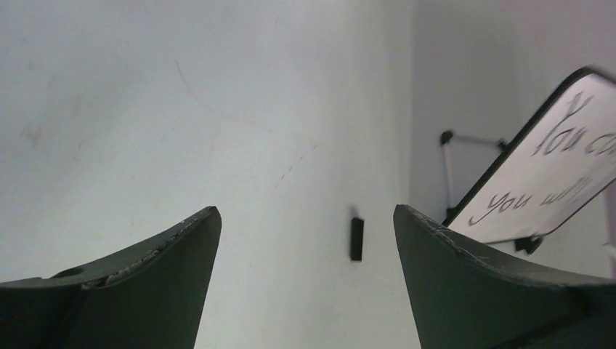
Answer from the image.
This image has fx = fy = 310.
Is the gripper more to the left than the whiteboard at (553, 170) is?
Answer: Yes.
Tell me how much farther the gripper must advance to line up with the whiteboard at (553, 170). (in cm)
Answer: About 12.0 centimetres.
